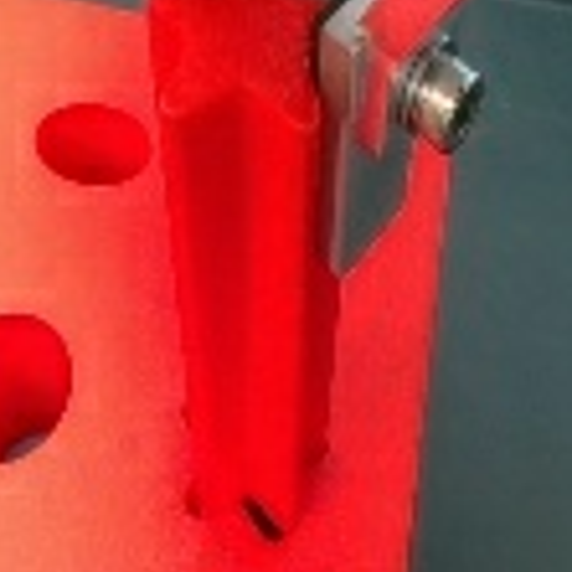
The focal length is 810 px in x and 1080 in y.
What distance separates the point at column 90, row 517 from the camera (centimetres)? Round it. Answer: 19
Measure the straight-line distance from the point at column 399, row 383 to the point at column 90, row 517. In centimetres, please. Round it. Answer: 8
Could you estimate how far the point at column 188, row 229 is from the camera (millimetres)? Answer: 140
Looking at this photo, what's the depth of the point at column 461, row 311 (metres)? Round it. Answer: 0.29
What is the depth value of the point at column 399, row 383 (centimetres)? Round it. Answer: 21
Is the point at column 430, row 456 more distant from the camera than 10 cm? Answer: Yes
